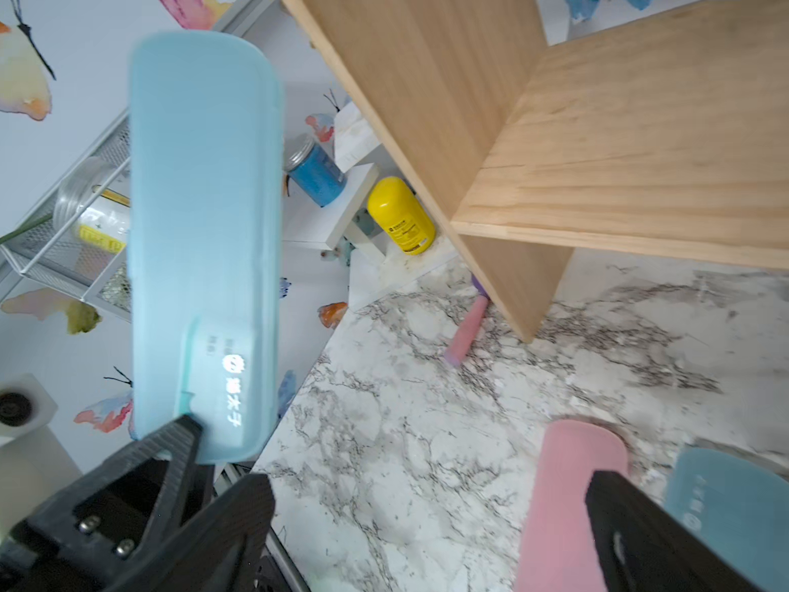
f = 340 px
Which horizontal direction in the frame leads the pink case located at (560, 575) to the marble? right
On the screen, to get to the end teal case located at (206, 91), which vertical direction does the marble need to take? up
which way does the end teal case located at (206, 91) need to move to get to the pink case located at (560, 575)? left or right? right
Is the end teal case located at (206, 91) too big across to fit between gripper fingers set to 50 mm? Yes
